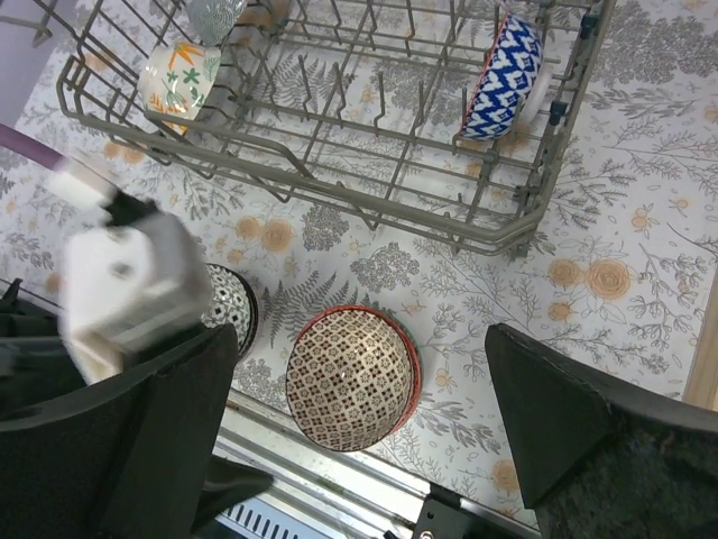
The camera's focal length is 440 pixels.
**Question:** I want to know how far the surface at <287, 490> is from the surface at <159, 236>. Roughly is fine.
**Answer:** Approx. 37 centimetres.

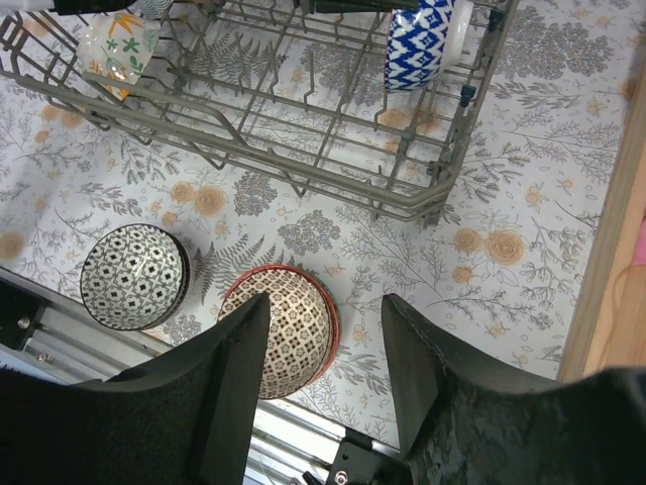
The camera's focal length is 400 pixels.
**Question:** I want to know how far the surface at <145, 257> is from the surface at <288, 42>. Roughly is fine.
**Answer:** Approx. 34 centimetres.

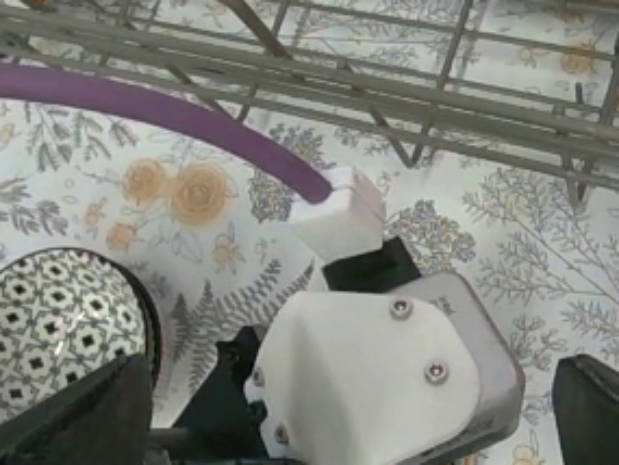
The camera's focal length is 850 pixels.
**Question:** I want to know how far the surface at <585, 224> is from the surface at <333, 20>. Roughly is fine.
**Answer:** Approx. 20 centimetres.

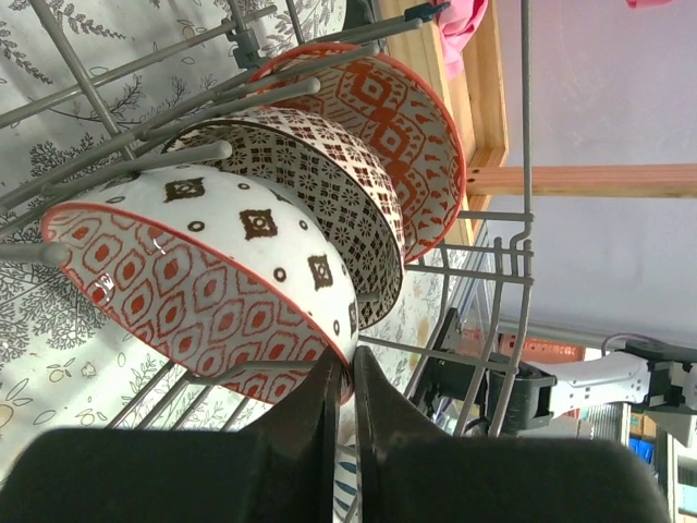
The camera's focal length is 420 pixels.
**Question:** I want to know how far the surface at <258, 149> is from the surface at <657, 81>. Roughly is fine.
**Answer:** Approx. 59 centimetres.

